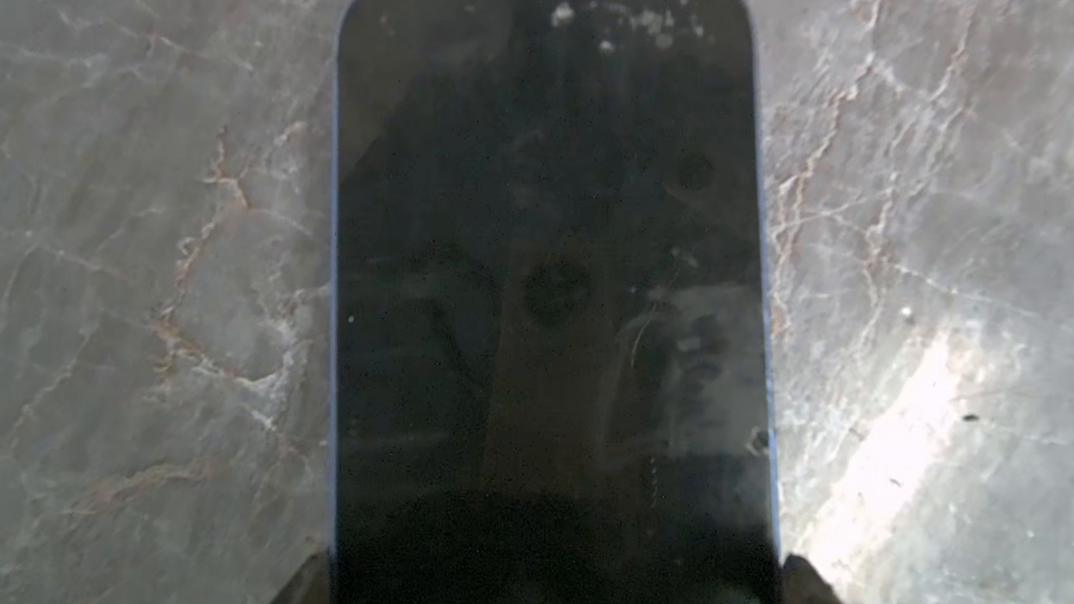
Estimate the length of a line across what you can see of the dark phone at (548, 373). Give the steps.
Actual span: about 6.8 cm
Edges: (335, 373), (766, 373)
Apparent span = 766 - 335 = 431 px
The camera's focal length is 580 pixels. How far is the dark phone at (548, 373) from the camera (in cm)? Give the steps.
Distance from the camera = focal length * actual span / apparent span = 580 * 6.8 / 431 = 9.2 cm
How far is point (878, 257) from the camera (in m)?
0.118
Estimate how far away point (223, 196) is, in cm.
11.9
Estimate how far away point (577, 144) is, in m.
0.096
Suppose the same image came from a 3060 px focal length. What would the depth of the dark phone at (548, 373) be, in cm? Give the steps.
Distance from the camera = focal length * actual span / apparent span = 3060 * 6.8 / 431 = 48.3 cm
